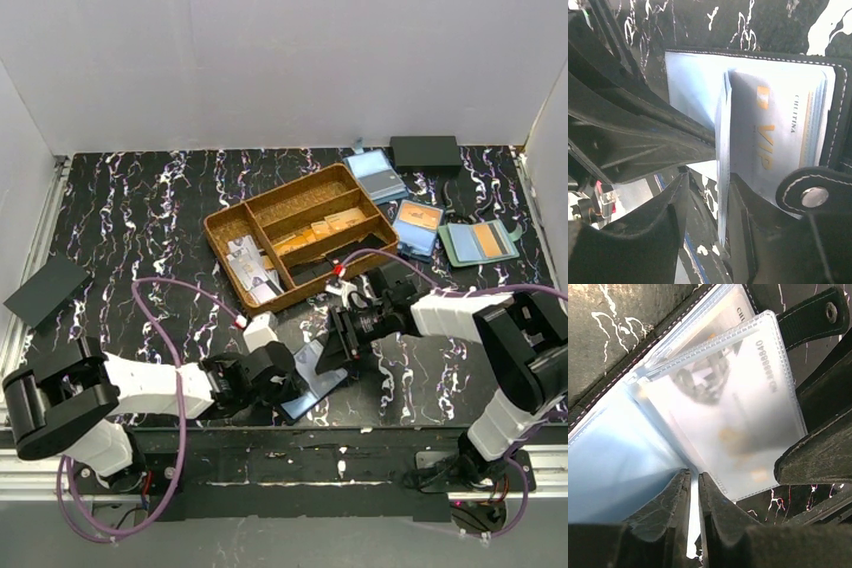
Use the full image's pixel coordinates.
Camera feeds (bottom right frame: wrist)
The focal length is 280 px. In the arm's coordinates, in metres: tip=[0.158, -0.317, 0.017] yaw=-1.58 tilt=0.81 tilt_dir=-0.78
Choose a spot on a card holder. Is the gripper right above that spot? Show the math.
Card holder: pixel (588, 467)
Where the gripper would land: (691, 476)
Gap right in the image ≈ -0.050 m
Gap up in the image ≈ 0.018 m
Image right, in the arm's axes = (cos(yaw), sin(yaw)) = (cos(-1.58), sin(-1.58)) = (-0.009, -1.000)
Image up, in the arm's axes = (-sin(yaw), cos(yaw)) = (1.000, -0.009)
Move = gap right × image right + gap up × image up = -0.050 × (-0.009, -1.000) + 0.018 × (1.000, -0.009) = (0.018, 0.050) m
Target = tip + move = (0.158, -0.317) + (0.018, 0.050) = (0.176, -0.267) m
Distance to move = √(0.018² + 0.050²) = 0.053 m
Lined up (within 0.02 m)? 0.053 ≥ 0.02, so no
